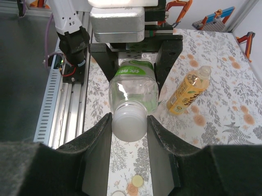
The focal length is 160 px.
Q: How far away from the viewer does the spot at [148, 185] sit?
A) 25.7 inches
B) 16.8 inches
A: B
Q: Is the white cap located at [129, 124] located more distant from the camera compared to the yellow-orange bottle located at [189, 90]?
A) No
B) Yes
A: A
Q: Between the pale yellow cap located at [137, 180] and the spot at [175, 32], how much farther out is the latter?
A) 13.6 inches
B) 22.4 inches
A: A
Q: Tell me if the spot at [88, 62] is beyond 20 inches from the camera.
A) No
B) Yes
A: B
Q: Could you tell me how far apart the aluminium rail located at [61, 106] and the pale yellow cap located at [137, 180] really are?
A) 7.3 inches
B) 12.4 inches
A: B
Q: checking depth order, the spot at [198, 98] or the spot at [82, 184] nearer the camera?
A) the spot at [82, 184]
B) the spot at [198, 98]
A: A
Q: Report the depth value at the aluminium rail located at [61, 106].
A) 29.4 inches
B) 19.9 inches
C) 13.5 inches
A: B
